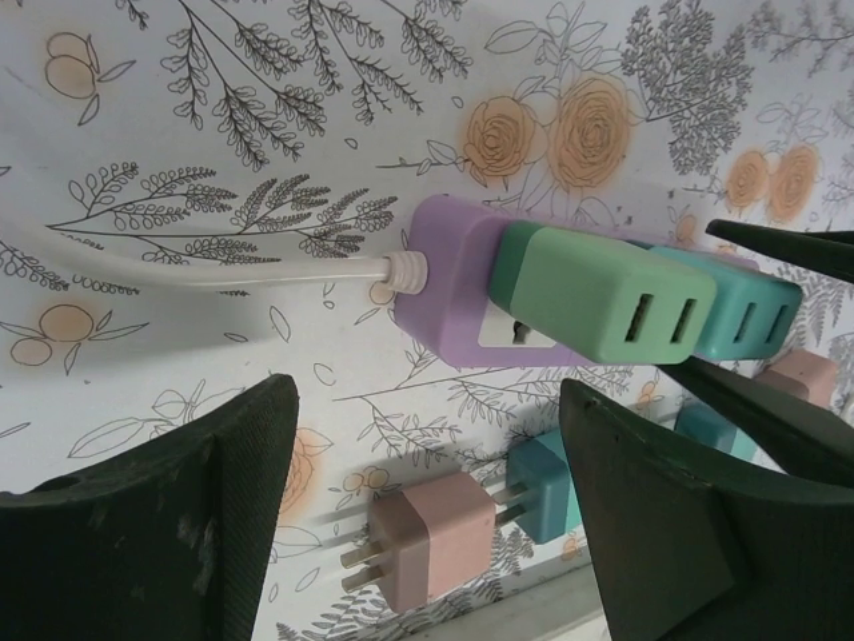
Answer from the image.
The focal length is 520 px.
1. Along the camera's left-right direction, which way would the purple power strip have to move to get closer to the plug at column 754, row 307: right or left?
right
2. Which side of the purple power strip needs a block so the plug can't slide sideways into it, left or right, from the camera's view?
right
